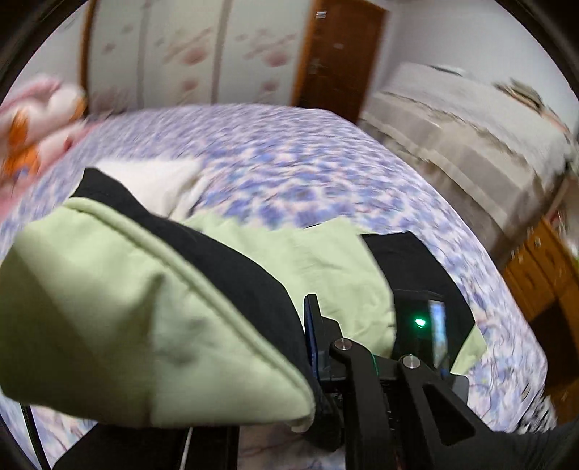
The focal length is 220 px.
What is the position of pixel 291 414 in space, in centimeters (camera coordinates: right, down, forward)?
(0.1, 5.8, 6.1)

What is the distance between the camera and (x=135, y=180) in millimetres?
322

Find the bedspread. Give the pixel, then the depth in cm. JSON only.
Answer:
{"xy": [290, 163], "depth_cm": 54.7}

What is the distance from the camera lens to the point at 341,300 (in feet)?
0.817

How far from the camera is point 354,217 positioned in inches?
16.75

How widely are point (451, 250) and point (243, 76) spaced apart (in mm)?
1966

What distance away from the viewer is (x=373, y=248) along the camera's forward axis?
0.350 metres

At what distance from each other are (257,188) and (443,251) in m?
0.413

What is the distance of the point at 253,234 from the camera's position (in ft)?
1.036

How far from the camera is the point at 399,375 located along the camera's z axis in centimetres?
6.5

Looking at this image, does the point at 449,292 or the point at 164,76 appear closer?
the point at 449,292

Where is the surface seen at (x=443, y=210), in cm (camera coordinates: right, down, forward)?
(43.2, -9.9, 50.9)

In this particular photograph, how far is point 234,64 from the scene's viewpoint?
1.377 meters

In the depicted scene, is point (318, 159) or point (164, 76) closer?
point (318, 159)

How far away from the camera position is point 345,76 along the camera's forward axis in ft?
6.803

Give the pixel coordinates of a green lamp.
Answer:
(419, 321)

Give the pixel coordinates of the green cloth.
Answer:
[109,307]

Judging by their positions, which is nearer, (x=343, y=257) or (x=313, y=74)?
(x=343, y=257)

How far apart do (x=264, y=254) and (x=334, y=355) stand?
0.221 m

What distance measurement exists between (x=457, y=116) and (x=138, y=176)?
4.875 ft
